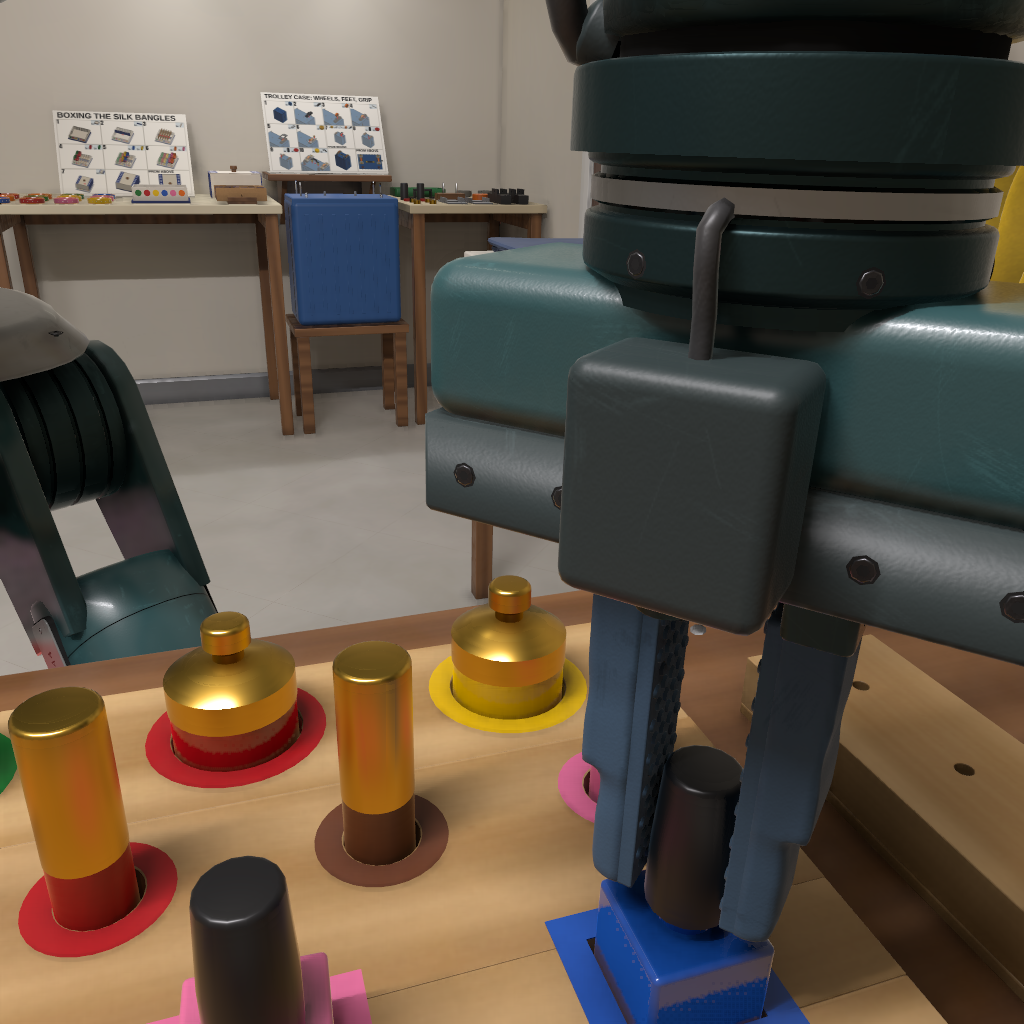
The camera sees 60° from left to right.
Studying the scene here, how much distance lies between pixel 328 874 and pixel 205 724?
63mm

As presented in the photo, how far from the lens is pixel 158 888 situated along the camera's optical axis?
0.232 metres

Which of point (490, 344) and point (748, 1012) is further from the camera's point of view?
point (748, 1012)

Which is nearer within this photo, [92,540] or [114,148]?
[92,540]

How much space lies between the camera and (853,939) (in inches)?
8.77

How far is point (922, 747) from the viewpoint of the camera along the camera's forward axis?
0.297 metres

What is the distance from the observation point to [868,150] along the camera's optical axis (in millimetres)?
107

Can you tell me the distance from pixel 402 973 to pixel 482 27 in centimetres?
370.5

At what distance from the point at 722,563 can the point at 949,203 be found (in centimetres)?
5.6

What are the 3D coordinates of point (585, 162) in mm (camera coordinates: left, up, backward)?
(-233, 1107, -2792)

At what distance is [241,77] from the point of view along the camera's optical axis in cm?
315.6

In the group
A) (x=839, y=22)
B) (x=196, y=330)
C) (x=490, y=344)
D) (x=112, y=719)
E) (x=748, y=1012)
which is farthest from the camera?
(x=196, y=330)

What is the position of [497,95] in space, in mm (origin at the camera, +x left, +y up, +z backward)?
(57, 1639, -3467)

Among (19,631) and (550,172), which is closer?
(19,631)

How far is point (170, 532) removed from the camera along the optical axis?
0.636 m

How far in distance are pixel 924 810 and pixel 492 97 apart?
3.634 m

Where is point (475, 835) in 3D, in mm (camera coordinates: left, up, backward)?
(10, -93, -253)

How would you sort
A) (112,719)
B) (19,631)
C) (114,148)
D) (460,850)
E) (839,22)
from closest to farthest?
1. (839,22)
2. (460,850)
3. (112,719)
4. (19,631)
5. (114,148)

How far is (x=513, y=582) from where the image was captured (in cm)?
30.7

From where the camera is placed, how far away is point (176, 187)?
9.102ft

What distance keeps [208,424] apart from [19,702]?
3059 millimetres

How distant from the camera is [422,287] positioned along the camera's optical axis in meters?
3.106

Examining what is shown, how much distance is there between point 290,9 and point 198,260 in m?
0.946
